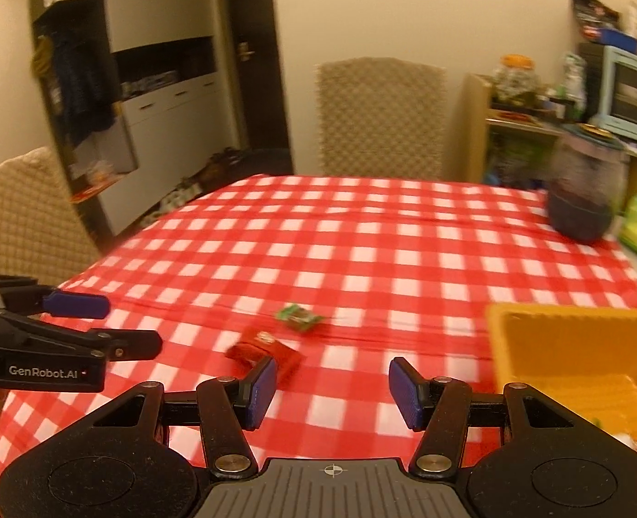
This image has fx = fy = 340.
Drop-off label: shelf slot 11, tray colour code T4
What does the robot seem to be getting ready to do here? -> It seems to be about to pick up the small wrapped items from the table, perhaps to put them in the bin.
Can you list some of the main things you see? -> Robot grippers, two small wrapped packets, a table, chairs, a yellow bin, a pitcher and a cabinet
Of the point at (290, 449) and the point at (207, 143), which one is farther from the camera? -> The point at (207, 143)
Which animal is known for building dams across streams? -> The beaver
So how far away from us is the point at (179, 73) in this picture? -> 2.40m
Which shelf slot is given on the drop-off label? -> Slot 11
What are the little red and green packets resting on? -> They are lying on a checkered tablecloth.
